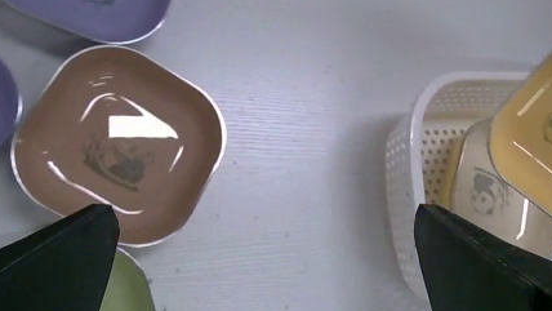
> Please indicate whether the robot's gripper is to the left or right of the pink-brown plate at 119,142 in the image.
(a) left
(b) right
(b) right
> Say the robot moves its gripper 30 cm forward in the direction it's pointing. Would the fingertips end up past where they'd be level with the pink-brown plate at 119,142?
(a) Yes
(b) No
(a) Yes
